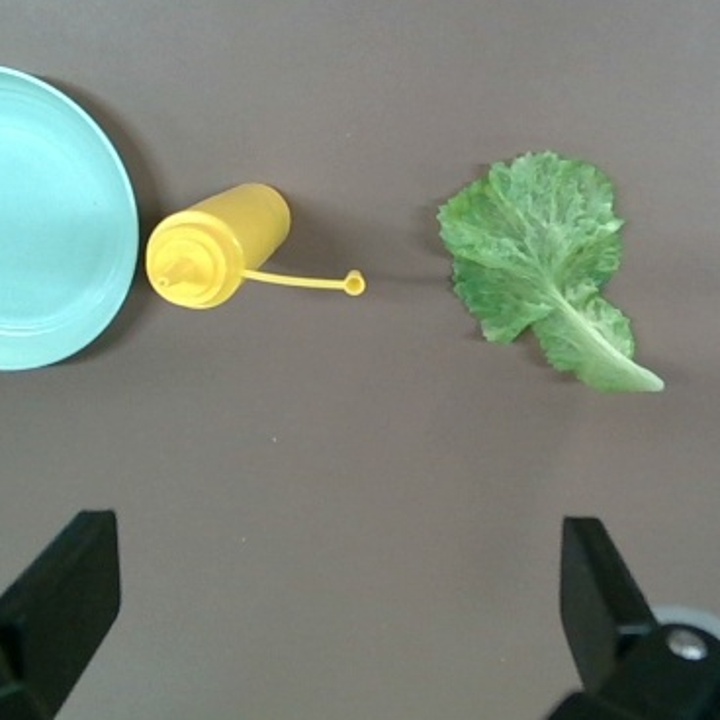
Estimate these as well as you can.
the yellow squeeze bottle along-axis offset from fingertips: 7.7 inches.
forward gap from the fingertips along the tool axis to the green lettuce leaf: 12.4 inches.
the yellow squeeze bottle left-right relation to gripper: Left.
L/R of the green lettuce leaf w.r.t. gripper: Right.
